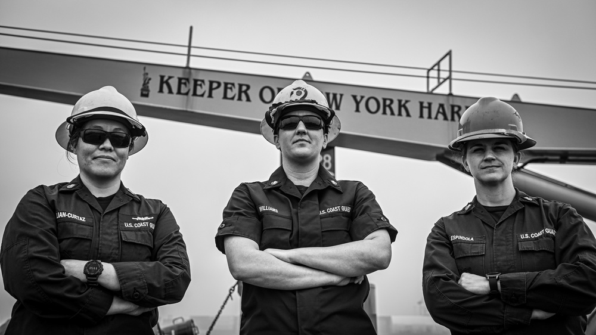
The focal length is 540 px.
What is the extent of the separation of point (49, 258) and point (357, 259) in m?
1.59

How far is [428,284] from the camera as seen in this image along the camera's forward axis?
2971 millimetres

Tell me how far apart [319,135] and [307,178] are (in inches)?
11.1

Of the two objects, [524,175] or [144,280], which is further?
[524,175]

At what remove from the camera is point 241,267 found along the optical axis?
288 centimetres

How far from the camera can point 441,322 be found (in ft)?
9.56

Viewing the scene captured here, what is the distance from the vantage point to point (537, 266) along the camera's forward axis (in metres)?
2.89

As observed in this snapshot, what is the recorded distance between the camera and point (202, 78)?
24.4 feet

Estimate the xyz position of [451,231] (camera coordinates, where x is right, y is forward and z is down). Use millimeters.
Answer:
(898, 3146, 375)

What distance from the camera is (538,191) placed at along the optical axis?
7.98 m

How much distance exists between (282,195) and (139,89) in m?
4.75

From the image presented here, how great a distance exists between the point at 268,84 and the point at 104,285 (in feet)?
16.7

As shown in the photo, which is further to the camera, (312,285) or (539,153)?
(539,153)

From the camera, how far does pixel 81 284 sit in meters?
2.76

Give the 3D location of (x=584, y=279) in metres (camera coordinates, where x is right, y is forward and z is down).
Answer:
(1.44, 2.70, 0.56)

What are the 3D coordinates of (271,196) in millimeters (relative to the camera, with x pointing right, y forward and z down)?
(-159, 3230, 174)

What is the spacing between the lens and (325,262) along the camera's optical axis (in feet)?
9.36

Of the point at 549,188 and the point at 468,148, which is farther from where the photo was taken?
the point at 549,188

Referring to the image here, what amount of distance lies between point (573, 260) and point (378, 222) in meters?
1.02

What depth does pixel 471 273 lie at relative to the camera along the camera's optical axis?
296cm

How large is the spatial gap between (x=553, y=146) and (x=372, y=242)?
20.3ft
